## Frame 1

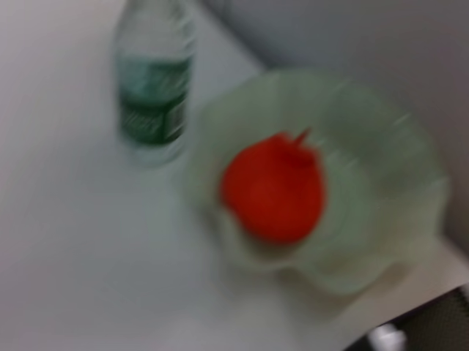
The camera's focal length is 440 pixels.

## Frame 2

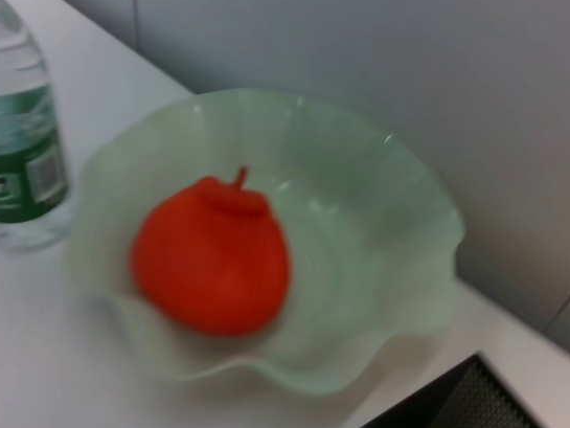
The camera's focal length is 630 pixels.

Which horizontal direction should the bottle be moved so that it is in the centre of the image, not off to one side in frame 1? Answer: Right.
